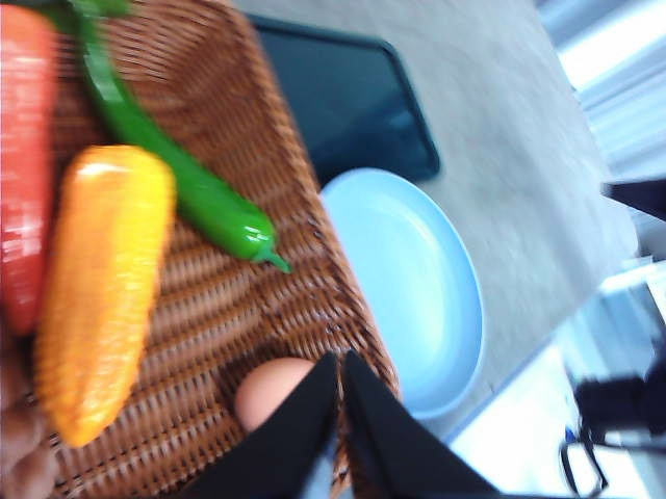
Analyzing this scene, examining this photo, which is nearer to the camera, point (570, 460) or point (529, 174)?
point (570, 460)

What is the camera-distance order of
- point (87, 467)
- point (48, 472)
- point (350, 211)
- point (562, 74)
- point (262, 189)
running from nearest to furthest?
point (48, 472) → point (87, 467) → point (262, 189) → point (350, 211) → point (562, 74)

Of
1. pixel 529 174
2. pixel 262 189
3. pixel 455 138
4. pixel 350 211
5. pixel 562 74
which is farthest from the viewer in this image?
pixel 562 74

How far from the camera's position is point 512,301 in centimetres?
52.1

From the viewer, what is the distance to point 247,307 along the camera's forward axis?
298 millimetres

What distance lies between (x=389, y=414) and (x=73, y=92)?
0.869ft

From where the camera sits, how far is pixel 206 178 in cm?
27.2

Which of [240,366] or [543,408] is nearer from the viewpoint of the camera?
[240,366]

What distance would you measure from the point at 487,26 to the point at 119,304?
2.410 ft

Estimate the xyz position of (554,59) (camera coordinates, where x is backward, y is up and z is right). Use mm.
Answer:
(-923, 367, 403)

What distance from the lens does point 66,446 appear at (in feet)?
0.699

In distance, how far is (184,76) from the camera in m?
0.310

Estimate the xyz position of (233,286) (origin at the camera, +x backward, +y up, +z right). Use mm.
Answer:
(-296, -24, -71)

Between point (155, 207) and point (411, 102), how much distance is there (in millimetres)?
359

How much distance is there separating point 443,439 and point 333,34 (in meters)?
0.380

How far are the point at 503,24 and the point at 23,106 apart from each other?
2.590 feet

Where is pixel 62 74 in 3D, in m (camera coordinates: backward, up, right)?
(-0.259, 0.095, -0.155)

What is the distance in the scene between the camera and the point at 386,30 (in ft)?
1.773

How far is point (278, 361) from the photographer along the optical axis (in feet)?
0.882

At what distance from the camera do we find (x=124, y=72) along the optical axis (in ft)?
0.953

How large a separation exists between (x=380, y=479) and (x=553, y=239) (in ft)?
2.094

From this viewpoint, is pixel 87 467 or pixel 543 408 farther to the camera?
pixel 543 408

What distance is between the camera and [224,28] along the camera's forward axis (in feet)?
0.970
